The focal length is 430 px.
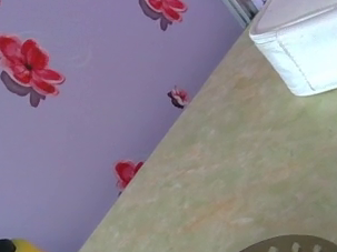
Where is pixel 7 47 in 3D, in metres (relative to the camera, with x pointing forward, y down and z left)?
(0.704, -0.120, 0.249)

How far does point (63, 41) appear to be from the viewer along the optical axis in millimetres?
745

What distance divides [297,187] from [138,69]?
0.468 metres

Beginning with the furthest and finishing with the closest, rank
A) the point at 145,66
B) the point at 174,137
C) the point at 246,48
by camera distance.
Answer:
the point at 145,66 > the point at 246,48 > the point at 174,137

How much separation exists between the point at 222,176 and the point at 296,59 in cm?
15.6

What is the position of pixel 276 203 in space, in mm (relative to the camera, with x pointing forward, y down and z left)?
(406, 75, -104)

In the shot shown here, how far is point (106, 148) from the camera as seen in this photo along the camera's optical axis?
77.2 centimetres

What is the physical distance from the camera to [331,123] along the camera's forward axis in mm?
435

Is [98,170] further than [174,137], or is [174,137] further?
[98,170]

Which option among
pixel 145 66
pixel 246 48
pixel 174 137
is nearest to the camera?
pixel 174 137

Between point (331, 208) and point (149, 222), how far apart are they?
265mm

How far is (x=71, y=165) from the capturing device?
0.742 metres

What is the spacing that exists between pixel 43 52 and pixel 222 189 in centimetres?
40.2

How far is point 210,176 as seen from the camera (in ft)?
1.736

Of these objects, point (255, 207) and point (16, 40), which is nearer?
point (255, 207)

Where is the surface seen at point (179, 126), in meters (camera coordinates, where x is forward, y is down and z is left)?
(0.711, 0.001, -0.019)

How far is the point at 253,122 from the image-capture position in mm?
548

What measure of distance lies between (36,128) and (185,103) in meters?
0.283

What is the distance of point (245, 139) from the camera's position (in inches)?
21.02

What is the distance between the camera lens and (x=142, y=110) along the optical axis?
80.8 cm

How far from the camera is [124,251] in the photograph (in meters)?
0.549

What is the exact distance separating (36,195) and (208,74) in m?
0.401

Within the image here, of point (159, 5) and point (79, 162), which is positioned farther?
point (159, 5)
